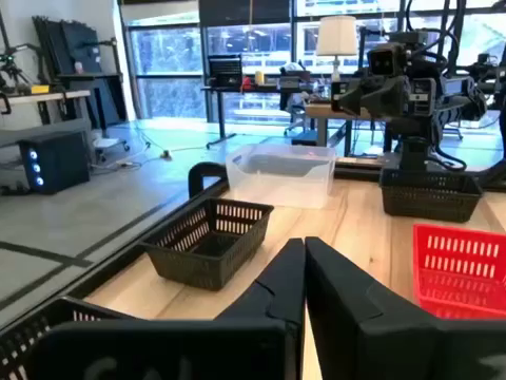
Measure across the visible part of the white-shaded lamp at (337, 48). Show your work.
Physical span ~ 22.3 cm
Edge pixels: (317, 48), (356, 48)
Span in the image = 356 - 317 = 39 px
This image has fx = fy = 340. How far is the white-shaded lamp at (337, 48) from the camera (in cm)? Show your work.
Depth = focal length * physical span / span in the image = 340 * 22.3 / 39 = 194.4 cm
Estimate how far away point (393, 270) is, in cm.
42.9
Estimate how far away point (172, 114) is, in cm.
527.7
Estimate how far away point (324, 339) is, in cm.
8.0
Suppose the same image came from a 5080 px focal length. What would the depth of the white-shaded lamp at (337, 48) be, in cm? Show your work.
Depth = focal length * physical span / span in the image = 5080 * 22.3 / 39 = 2904.7 cm
